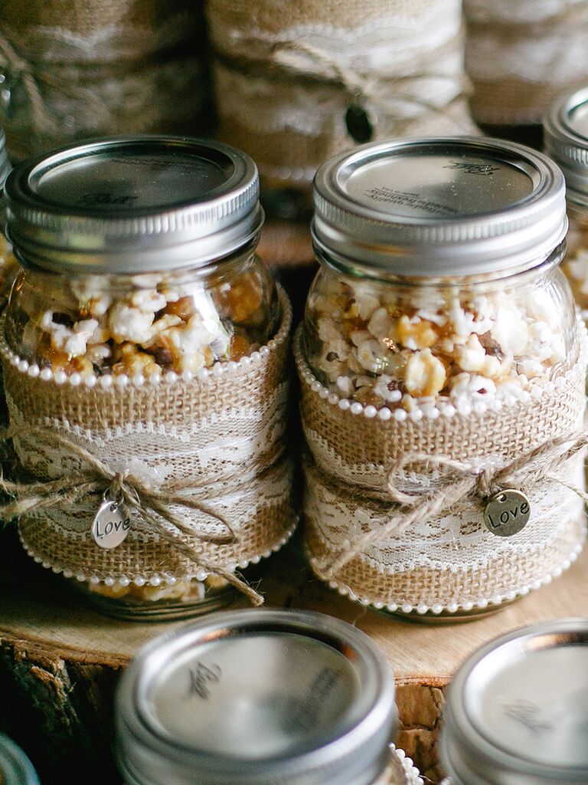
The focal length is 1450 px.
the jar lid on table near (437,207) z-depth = 40 centimetres
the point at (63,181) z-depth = 43 centimetres
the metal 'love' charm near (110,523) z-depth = 42 centimetres
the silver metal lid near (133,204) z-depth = 41 centimetres
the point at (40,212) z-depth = 40 centimetres
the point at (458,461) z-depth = 41 centimetres
